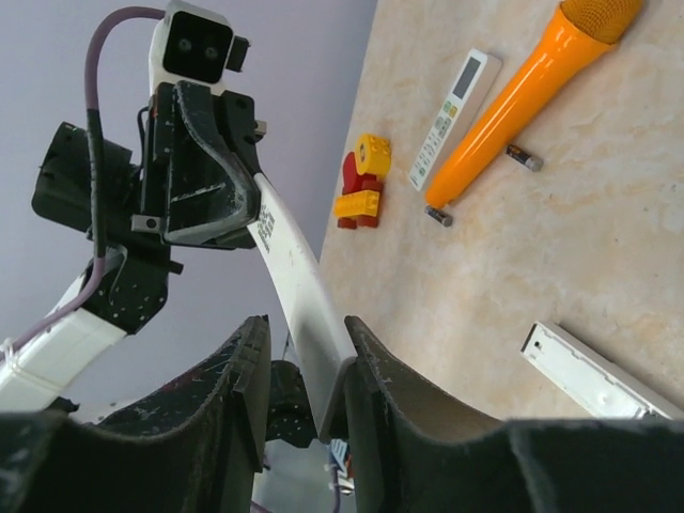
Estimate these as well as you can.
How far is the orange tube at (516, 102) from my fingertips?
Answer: About 31.1 cm from the orange tube at (516, 102).
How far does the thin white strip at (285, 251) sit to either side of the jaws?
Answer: 0.9 cm to the left, approximately.
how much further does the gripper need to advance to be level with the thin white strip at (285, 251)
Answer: The thin white strip at (285, 251) is 4.6 cm ahead.
